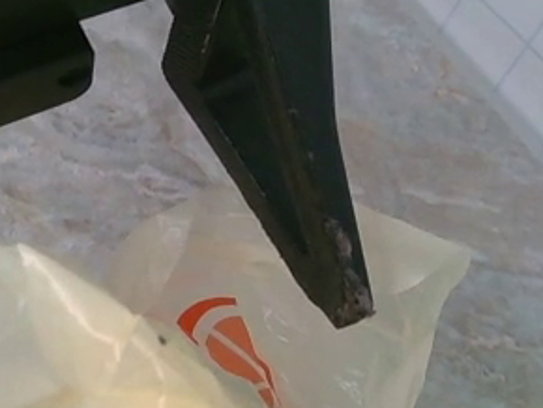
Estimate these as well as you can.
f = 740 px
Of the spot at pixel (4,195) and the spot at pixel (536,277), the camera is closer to the spot at pixel (4,195).
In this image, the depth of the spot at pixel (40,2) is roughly 13.3 cm.
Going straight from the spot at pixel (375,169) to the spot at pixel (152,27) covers 20.2 cm.
